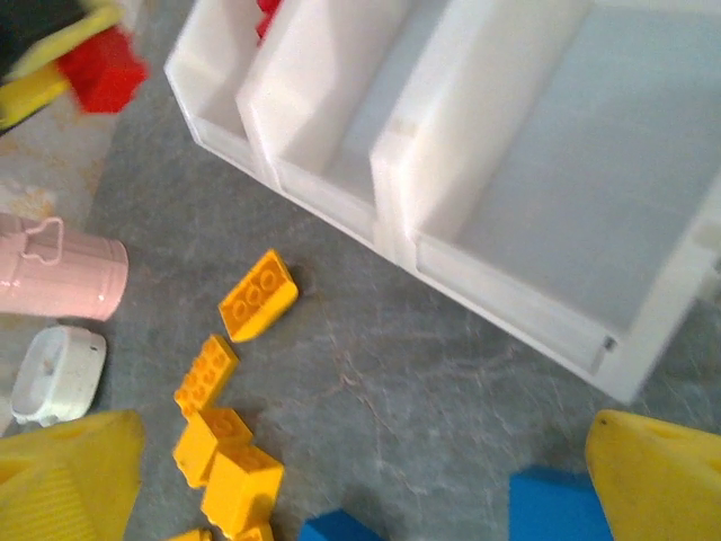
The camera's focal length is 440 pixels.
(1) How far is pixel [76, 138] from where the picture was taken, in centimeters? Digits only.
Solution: 59.4
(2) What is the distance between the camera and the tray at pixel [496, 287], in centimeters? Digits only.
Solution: 19.0
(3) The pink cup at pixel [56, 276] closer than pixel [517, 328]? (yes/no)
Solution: no
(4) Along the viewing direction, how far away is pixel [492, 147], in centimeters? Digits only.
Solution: 22.7
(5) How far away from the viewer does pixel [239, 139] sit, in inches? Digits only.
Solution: 12.5
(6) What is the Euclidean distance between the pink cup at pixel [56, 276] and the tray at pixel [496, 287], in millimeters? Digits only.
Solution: 403
